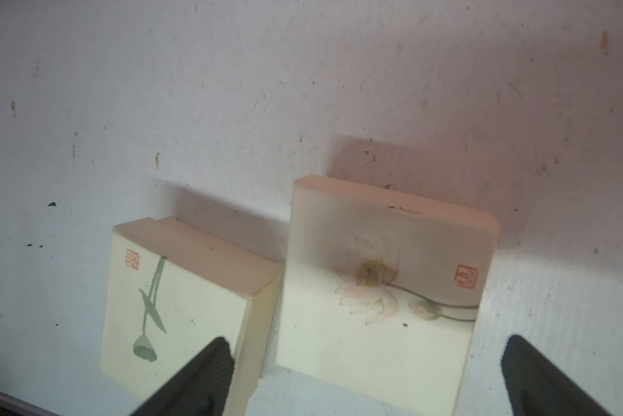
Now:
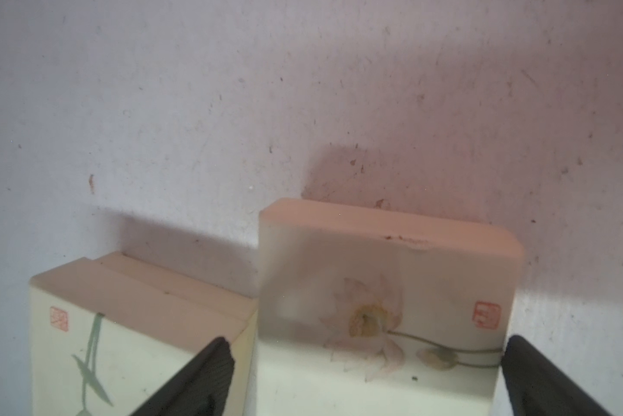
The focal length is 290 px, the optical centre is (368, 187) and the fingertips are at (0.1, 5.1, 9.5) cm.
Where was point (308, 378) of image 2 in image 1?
[320, 315]
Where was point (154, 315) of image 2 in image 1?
[203, 262]
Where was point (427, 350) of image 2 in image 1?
[416, 301]
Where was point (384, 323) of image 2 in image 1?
[384, 277]
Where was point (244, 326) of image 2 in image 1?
[270, 279]
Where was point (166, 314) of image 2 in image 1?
[212, 263]
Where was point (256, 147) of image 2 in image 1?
[289, 137]
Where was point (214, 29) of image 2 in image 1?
[263, 41]
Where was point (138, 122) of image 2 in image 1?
[198, 112]
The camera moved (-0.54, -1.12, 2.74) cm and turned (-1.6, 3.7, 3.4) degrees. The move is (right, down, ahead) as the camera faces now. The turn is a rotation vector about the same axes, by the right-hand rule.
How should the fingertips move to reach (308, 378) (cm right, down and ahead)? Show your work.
In image 1: (320, 315)
Lens distortion: small
Without the rotation = (320, 315) rotated by (1.6, -3.7, -3.4) degrees = (309, 310)
Disparity in y = 310 - 378 = -68 px
Pixels from centre = 310 - 187 = 123 px
Depth = (focal length × move down - pixels from centre × move ahead) / disparity = (290 × (-1.12) - 123 × 2.74) / (-68) = (-324.8 - 337.02) / (-68) = -661.82 / (-68) = 9.7 cm
Right of the camera ≈ -2.0 cm
Down from the camera ≈ 6.0 cm
Offset = (right, down, depth) - fingertips = (-2.0, 6.0, 9.7) - (0.1, 5.1, 9.5) = (-2.1, 0.9, 0.2) cm
Between the fingers? maybe
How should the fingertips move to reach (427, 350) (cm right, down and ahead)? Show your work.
In image 1: (416, 301)
Lens distortion: small
Without the rotation = (416, 301) rotated by (1.6, -3.7, -3.4) degrees = (403, 288)
Disparity in y = 288 - 350 = -62 px
Pixels from centre = 288 - 187 = 101 px
Depth = (focal length × move down - pixels from centre × move ahead) / disparity = (290 × (-1.12) - 101 × 2.74) / (-62) = (-324.8 - 276.74) / (-62) = -601.54 / (-62) = 9.7 cm
Right of the camera ≈ 2.0 cm
Down from the camera ≈ 5.1 cm
Offset = (right, down, depth) - fingertips = (2.0, 5.1, 9.7) - (0.1, 5.1, 9.5) = (1.9, 0.0, 0.2) cm
Between the fingers? yes
